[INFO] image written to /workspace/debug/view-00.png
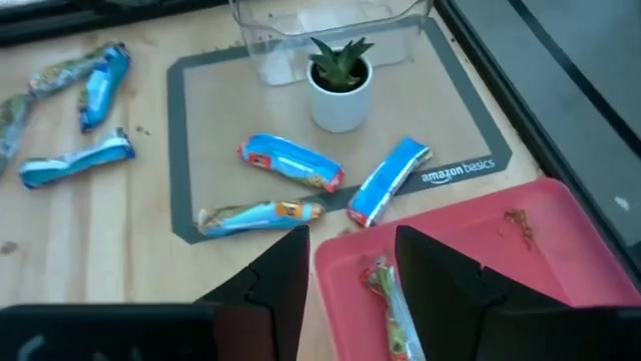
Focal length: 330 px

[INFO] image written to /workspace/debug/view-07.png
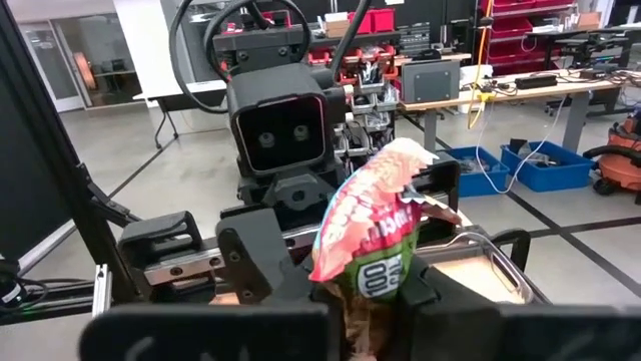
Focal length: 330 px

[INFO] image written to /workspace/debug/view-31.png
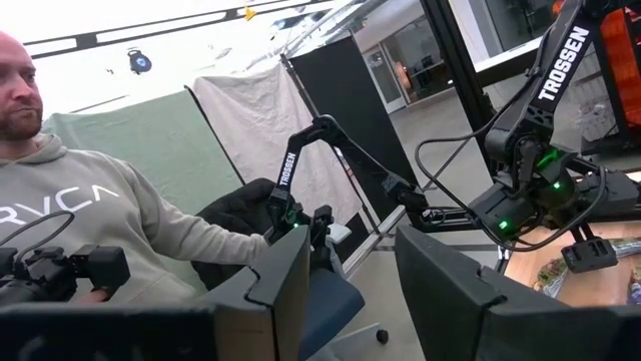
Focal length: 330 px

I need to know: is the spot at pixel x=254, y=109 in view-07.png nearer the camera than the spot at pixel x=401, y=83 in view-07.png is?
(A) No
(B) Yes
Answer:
B
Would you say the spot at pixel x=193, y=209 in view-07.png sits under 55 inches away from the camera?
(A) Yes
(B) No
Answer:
B
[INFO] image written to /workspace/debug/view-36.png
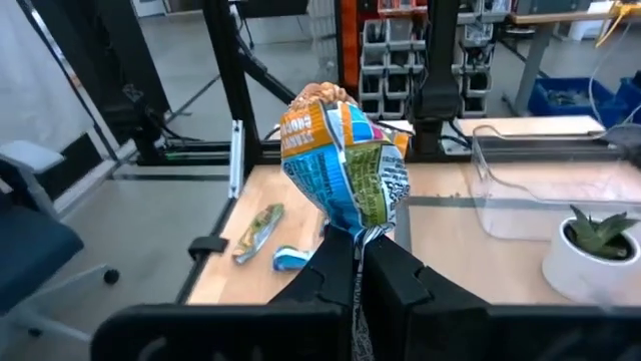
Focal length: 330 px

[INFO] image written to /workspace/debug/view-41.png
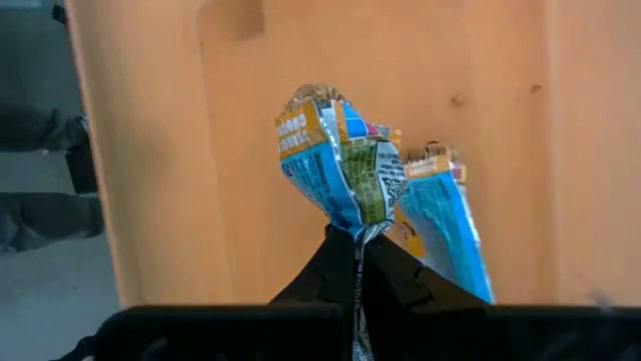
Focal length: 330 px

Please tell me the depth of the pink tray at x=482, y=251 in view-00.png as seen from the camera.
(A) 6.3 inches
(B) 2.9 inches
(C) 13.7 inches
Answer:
C
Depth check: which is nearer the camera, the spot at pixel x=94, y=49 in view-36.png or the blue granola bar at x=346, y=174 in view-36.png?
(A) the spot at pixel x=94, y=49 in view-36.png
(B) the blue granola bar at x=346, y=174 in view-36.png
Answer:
B
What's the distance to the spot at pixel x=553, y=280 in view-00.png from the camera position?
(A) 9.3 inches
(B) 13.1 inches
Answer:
B
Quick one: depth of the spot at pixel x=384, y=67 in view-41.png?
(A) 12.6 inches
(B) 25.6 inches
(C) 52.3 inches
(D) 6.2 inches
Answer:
D
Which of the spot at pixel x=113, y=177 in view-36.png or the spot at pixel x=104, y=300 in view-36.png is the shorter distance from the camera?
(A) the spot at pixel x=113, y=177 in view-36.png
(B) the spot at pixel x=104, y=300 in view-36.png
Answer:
B
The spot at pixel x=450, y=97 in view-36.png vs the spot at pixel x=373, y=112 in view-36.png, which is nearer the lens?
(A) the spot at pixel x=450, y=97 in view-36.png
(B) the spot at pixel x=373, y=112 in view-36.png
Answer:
A
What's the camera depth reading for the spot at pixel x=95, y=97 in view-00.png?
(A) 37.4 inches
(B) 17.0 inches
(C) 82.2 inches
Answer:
B
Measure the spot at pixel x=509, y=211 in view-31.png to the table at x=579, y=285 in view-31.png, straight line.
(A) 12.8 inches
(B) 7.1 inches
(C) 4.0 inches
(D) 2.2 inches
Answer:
B
